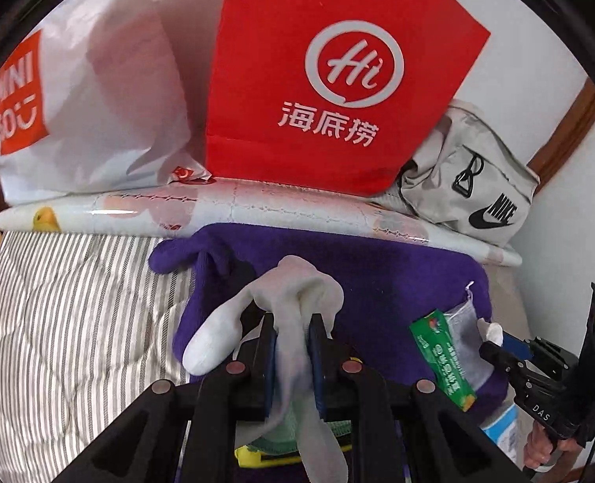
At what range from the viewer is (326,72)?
6.42 inches

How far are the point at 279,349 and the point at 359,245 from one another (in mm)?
143

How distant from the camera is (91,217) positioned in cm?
15.1

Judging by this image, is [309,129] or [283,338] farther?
[309,129]

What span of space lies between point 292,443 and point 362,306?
0.152 m

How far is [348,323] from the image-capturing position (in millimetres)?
200

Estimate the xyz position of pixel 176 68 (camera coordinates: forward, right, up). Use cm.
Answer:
(15.3, -10.5, 15.7)

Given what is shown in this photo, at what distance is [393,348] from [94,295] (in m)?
0.272

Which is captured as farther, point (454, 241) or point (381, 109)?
point (454, 241)

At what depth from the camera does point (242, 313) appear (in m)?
0.130

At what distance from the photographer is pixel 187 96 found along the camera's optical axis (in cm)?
18.7

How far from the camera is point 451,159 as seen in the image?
26.1cm

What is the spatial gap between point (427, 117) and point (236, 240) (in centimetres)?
22.4

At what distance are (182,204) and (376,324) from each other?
20.0 centimetres

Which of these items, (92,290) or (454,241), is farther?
(454,241)

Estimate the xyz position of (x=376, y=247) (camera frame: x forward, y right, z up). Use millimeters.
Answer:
(222, 75, -5)

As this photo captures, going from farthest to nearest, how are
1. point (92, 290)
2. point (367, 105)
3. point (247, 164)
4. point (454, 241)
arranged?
point (454, 241)
point (247, 164)
point (367, 105)
point (92, 290)

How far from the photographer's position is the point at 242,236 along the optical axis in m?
0.182

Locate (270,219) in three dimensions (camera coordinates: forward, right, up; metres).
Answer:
(0.194, -0.021, 0.018)

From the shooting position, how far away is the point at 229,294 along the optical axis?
6.85 inches

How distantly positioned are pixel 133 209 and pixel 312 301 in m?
0.158

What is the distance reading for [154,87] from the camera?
13.8 cm

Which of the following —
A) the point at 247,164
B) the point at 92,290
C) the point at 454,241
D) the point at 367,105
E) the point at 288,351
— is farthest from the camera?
the point at 454,241
